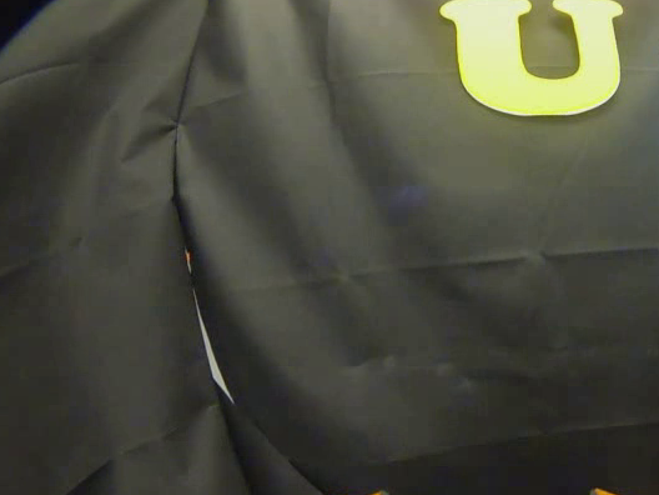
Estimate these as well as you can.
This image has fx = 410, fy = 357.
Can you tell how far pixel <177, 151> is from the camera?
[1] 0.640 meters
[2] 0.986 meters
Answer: 1
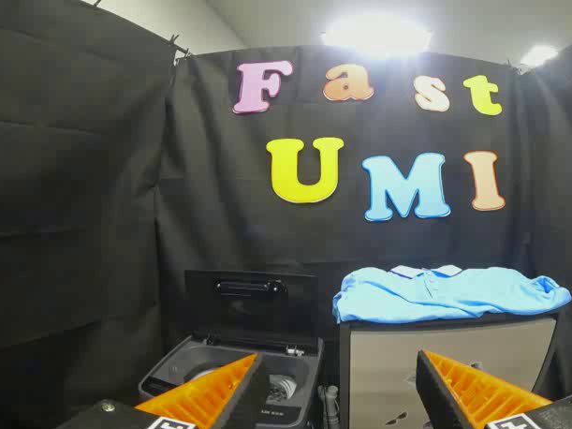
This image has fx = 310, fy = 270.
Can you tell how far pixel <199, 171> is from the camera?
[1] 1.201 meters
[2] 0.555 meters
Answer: 1
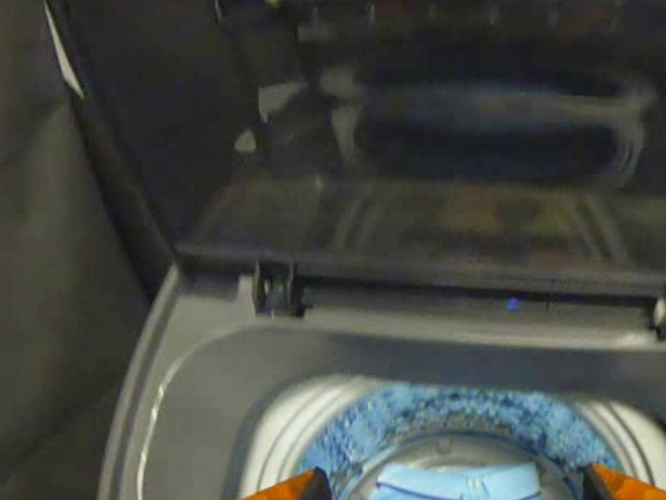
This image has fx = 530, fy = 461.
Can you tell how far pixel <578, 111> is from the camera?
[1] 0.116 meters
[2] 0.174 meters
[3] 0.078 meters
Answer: 2
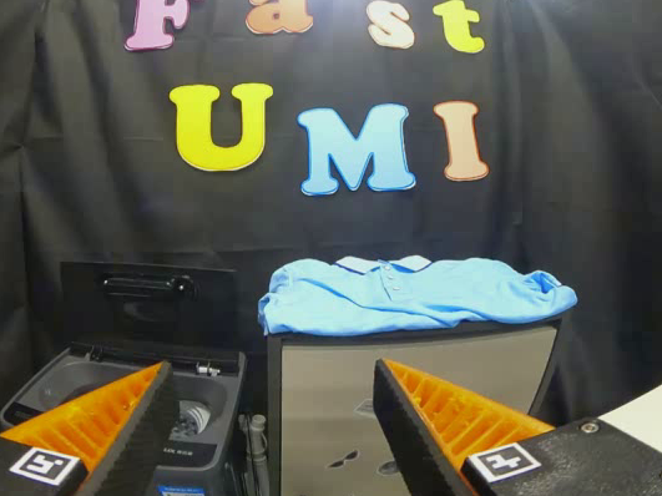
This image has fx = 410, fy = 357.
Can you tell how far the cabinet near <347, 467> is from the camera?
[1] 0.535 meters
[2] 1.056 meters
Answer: 1
